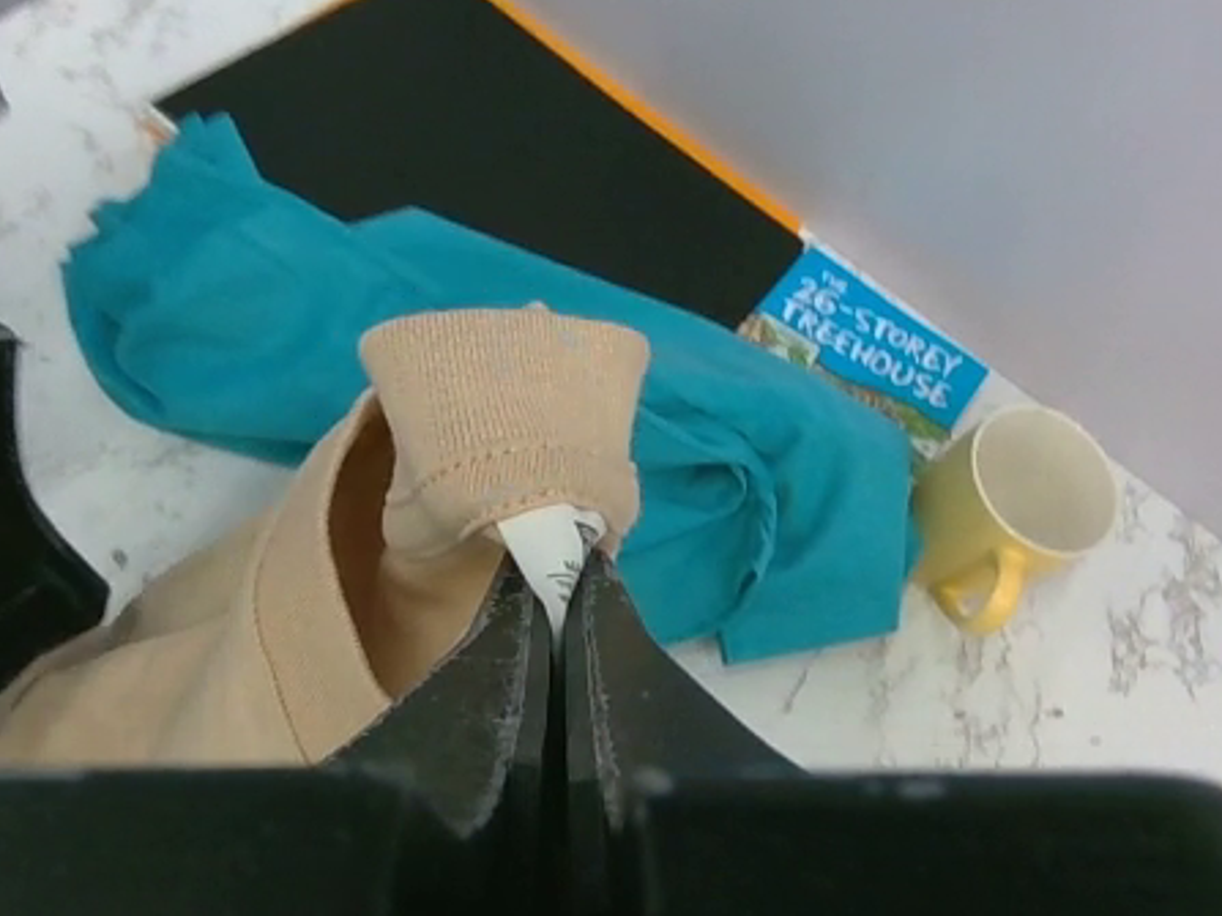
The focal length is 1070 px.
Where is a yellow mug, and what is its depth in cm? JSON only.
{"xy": [1021, 499], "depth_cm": 55.2}
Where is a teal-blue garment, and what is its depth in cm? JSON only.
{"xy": [225, 302], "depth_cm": 50.5}
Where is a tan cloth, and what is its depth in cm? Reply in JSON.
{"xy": [285, 635], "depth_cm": 16.8}
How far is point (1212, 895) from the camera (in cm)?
3.2
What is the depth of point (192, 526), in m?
0.513
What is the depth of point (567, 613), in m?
0.118
